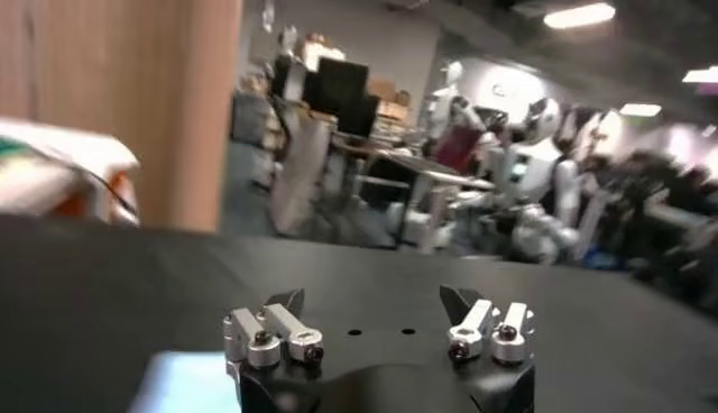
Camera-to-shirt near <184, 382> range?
The depth of the shirt near <184, 382> is 28.4 cm.
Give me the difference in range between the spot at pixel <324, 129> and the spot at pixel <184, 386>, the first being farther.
Along the depth axis, the spot at pixel <324, 129> lies beyond the spot at pixel <184, 386> by 209.0 cm.
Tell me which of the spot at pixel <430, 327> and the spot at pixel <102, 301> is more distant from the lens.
Comparing the spot at pixel <430, 327> with the spot at pixel <102, 301>, the object at greater depth is the spot at pixel <430, 327>.
